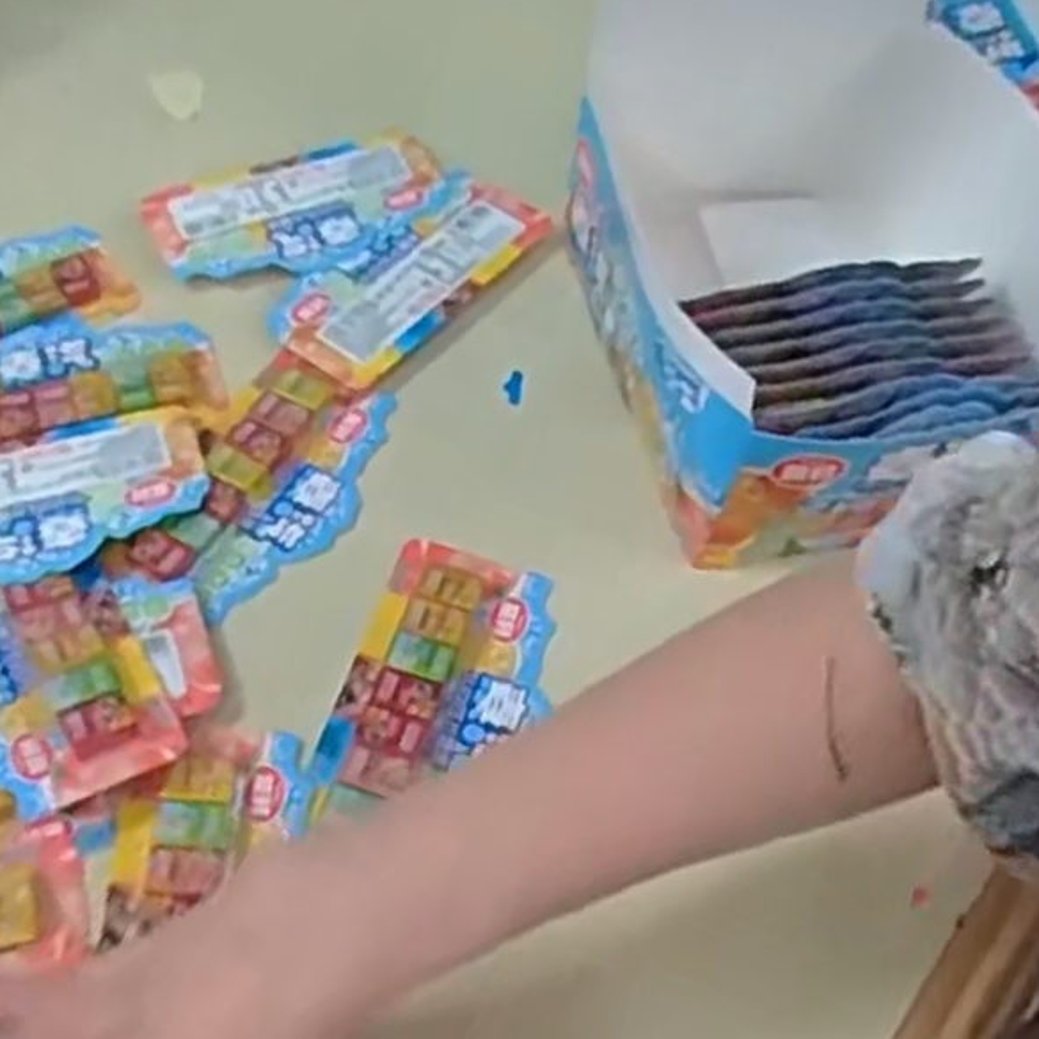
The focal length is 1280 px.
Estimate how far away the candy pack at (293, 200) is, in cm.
63.2
